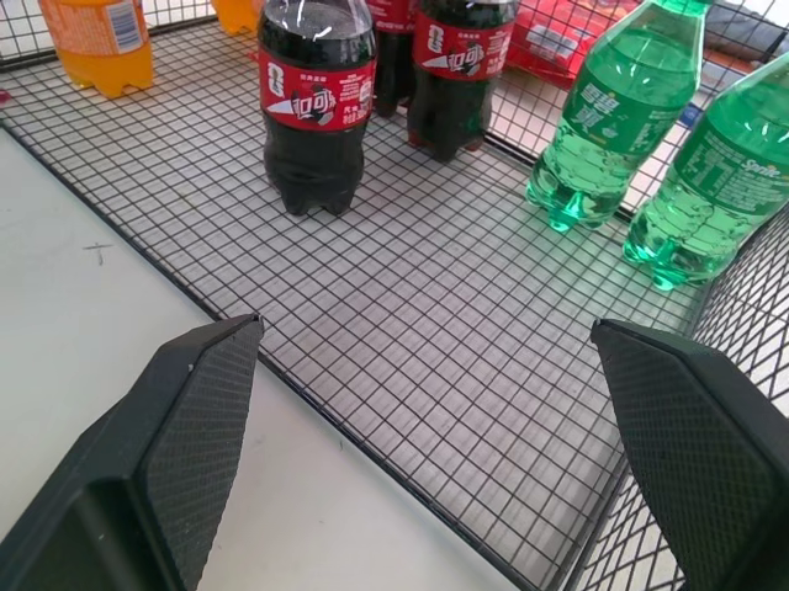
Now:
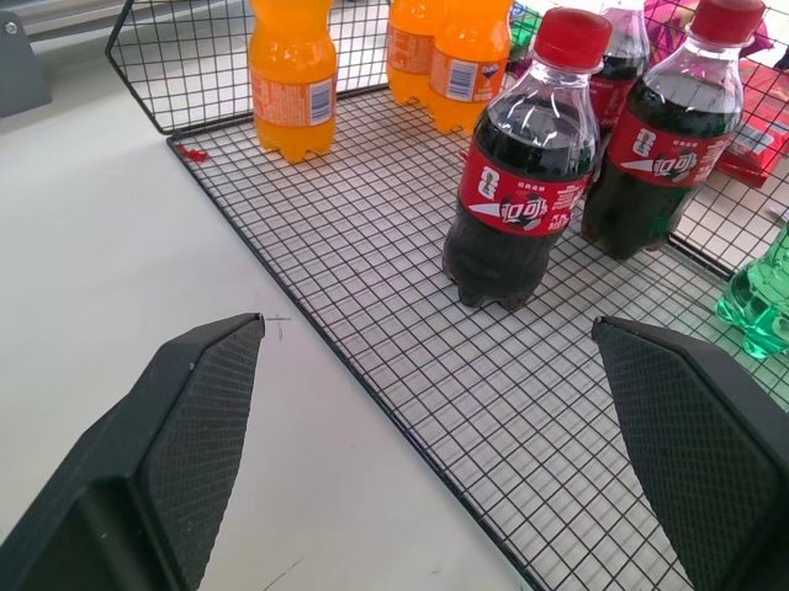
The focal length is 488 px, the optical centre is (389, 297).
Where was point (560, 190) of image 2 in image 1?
[342, 79]
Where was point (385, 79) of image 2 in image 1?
[212, 10]
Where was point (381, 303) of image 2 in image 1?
[209, 222]
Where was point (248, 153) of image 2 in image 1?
[58, 91]
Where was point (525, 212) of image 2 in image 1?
[315, 106]
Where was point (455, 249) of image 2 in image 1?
[269, 157]
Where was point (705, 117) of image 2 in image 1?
[484, 9]
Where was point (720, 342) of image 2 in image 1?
[531, 223]
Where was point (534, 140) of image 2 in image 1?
[312, 34]
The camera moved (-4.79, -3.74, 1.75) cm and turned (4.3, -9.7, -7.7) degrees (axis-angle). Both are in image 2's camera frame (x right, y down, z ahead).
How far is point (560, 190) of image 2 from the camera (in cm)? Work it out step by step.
Same point in image 1: (342, 79)
Lens distortion: small
Corrected for the turn = (342, 79) rotated by (-4.3, 9.7, 7.7) degrees = (451, 122)
Shift in x = 451 − 560 = -109 px
Pixels from centre = 451 − 389 = 62 px
Depth = (focal length × move right − pixels from centre × move ahead) / shift = (488 × (-4.79) − 62 × 1.75) / (-109) = (-2337.52 − 108.5) / (-109) = -2446.02 / (-109) = 22.4 cm
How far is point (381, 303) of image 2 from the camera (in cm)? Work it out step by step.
Same point in image 1: (209, 222)
Lens distortion: small
Corrected for the turn = (209, 222) rotated by (-4.3, 9.7, 7.7) degrees = (308, 245)
Shift in x = 308 − 381 = -73 px
Pixels from centre = 308 − 389 = -81 px
Depth = (focal length × move right − pixels from centre × move ahead) / shift = (488 × (-4.79) − (-81) × 1.75) / (-73) = (-2337.52 − (-141.75)) / (-73) = -2195.77 / (-73) = 30.1 cm
